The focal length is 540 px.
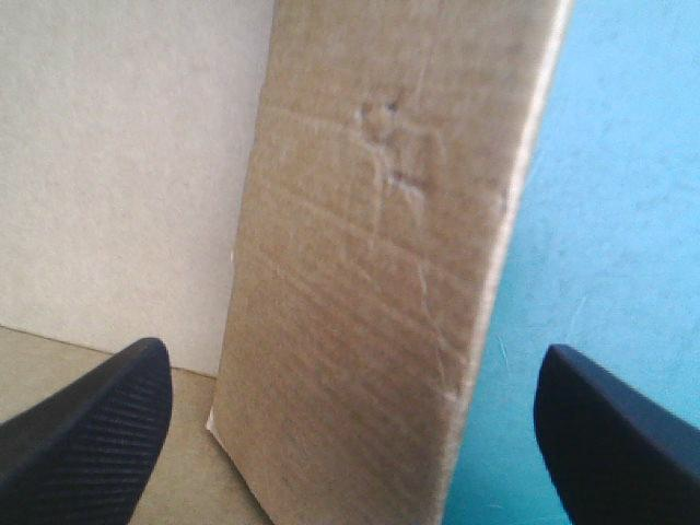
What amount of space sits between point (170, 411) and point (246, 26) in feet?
0.483

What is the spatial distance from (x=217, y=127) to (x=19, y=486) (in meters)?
0.165

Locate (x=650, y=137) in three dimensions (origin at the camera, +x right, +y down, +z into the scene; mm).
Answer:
(110, -36, 199)

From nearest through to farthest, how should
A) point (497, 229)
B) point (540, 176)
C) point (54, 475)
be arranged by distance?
point (54, 475) → point (497, 229) → point (540, 176)

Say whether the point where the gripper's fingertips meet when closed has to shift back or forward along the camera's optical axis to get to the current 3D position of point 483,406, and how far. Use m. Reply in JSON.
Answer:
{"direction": "forward", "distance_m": 0.098}

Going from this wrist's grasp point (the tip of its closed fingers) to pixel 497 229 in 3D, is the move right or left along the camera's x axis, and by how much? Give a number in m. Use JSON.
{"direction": "right", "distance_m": 0.027}

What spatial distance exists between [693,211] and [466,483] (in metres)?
0.139

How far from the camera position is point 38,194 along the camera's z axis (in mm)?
227

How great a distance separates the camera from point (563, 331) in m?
0.213

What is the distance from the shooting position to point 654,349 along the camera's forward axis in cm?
21.0

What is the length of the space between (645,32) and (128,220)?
0.210 meters

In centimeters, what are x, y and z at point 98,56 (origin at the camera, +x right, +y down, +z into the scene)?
(-9.9, -7.1, 21.6)

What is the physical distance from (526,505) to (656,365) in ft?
0.253

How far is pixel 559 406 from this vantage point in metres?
0.110

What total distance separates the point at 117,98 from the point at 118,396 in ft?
0.511

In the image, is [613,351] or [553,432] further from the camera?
[613,351]

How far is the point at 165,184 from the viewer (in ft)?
0.724

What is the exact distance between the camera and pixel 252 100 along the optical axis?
0.212 metres

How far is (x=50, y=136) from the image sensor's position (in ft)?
0.731

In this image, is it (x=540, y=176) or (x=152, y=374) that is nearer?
(x=152, y=374)

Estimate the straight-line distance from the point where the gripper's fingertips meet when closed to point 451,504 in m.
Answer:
0.137

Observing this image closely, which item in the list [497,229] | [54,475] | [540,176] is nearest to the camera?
[54,475]

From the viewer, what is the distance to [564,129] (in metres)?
0.202

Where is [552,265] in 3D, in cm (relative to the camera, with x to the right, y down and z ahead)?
(7.9, 1.1, 21.0)

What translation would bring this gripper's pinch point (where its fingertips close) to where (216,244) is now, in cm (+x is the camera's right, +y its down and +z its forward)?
(-5.6, -2.9, 10.0)

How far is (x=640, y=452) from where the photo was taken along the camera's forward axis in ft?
0.273
